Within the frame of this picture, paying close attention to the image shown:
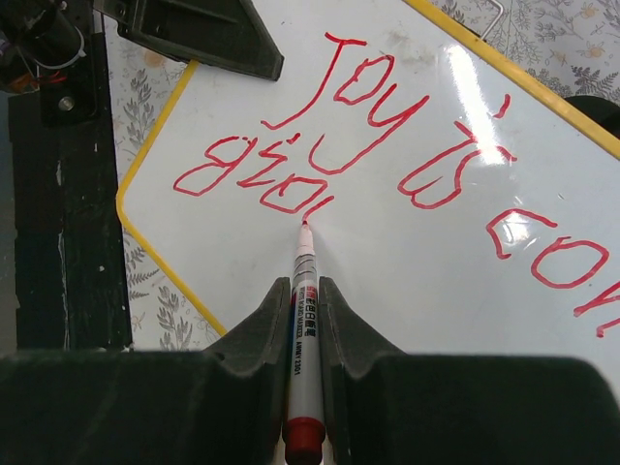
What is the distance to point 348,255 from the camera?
0.196m

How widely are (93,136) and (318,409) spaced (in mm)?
486

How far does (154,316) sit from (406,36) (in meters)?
0.356

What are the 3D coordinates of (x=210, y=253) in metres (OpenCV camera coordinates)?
(-0.060, 0.010, 0.229)

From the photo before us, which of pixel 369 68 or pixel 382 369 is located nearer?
pixel 382 369

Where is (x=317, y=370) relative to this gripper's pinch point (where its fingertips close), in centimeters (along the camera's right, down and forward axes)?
(0.3, 1.4, -5.6)

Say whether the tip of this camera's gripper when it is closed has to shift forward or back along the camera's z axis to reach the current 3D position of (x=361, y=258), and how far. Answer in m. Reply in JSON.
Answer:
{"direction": "forward", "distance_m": 0.044}

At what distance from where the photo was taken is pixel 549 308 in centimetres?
16.3

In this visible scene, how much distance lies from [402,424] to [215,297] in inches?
8.27

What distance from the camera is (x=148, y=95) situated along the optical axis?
467 millimetres

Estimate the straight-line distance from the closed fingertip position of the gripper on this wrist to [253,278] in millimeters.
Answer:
77

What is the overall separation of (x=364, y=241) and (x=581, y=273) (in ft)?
0.308

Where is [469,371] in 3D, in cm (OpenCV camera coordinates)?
(1.4, 1.2, 3.3)

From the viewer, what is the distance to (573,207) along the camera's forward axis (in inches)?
6.23

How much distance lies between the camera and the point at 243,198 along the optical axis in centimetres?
21.8

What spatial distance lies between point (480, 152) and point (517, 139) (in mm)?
16

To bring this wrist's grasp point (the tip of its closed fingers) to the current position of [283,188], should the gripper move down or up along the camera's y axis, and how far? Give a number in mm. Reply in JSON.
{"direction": "up", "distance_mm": 45}

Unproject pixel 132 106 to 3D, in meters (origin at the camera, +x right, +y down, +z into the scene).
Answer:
(-0.219, -0.161, 0.464)

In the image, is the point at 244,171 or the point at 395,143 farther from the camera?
the point at 244,171

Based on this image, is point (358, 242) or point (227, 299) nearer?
point (358, 242)

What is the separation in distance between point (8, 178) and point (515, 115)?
531mm

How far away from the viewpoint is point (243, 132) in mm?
214

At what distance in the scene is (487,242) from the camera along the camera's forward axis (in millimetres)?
171

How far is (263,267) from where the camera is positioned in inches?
8.50

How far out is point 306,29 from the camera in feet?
0.639

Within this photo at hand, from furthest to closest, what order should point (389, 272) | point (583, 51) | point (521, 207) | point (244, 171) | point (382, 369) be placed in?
point (583, 51)
point (244, 171)
point (389, 272)
point (521, 207)
point (382, 369)

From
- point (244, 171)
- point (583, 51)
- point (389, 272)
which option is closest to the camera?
point (389, 272)
